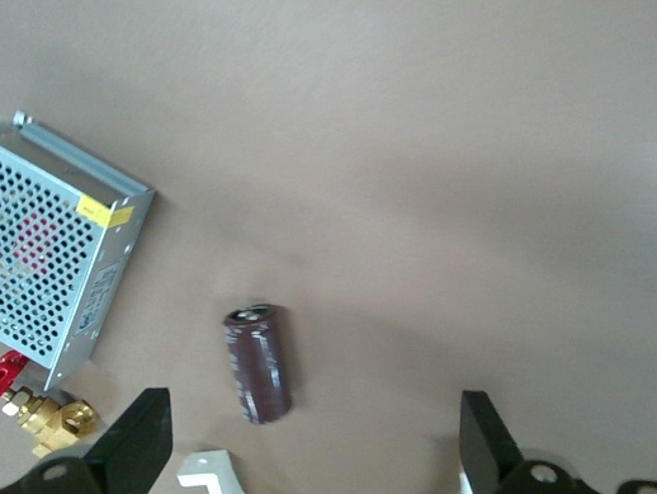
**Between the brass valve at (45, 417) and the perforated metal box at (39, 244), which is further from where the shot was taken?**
brass valve

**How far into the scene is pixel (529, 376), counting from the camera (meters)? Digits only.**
0.270

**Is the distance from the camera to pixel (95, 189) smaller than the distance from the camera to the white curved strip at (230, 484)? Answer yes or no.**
yes

